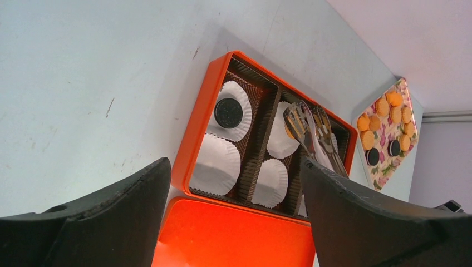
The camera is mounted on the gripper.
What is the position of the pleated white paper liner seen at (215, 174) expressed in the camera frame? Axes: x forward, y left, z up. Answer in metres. (0.359, 0.032, -0.061)
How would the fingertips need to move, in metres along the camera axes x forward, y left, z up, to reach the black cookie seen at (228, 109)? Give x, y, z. (0.212, 0.012, 0.054)
